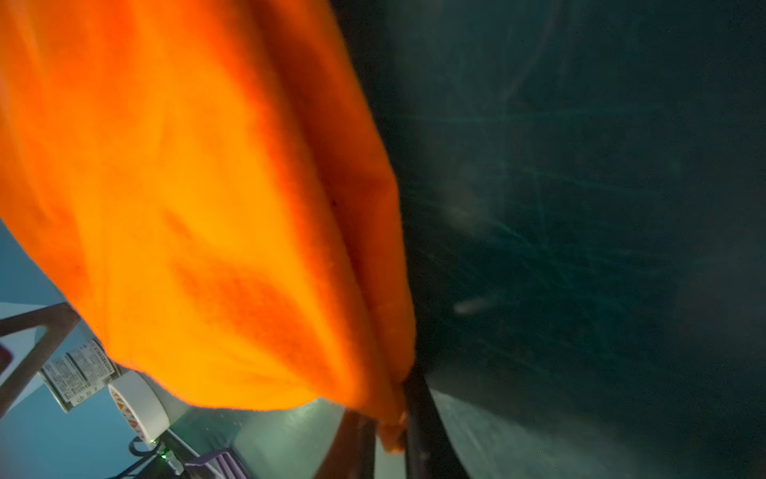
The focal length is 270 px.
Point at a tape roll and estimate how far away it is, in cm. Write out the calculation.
Location: (137, 401)
Opposite edges: (120, 376), (159, 435)
Apparent size = sqrt((159 - 120)**2 + (435 - 376)**2) = 71 px
True size ~ 8.8 cm
Depth = focal length * true size / apparent size = 270 * 8.8 / 71 = 33.5 cm
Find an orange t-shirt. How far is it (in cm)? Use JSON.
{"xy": [200, 198], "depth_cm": 6.4}
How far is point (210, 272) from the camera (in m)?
0.071
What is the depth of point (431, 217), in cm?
7.0
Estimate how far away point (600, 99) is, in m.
0.047
